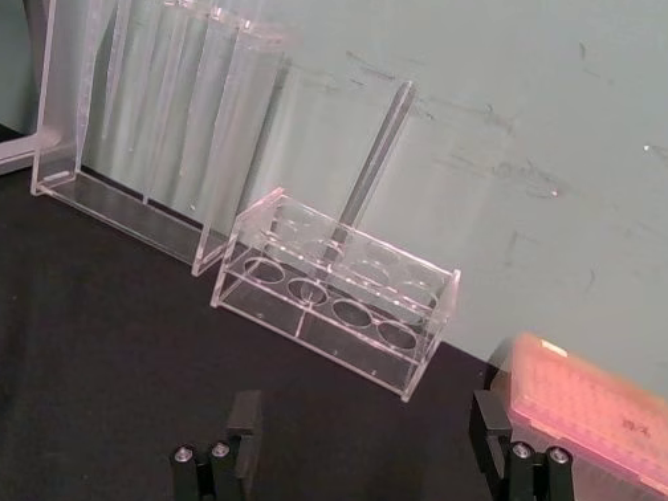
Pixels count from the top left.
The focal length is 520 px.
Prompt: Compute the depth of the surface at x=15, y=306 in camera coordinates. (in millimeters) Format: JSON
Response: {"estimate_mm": 309}

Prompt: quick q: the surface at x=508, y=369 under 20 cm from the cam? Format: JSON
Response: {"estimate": false}

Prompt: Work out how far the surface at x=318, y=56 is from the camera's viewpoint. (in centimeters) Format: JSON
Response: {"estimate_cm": 38.1}

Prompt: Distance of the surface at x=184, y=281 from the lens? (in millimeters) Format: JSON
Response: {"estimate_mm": 384}

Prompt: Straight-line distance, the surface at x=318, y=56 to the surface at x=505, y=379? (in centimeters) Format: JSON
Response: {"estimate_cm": 27.0}

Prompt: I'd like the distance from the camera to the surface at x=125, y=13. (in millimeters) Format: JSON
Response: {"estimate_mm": 406}

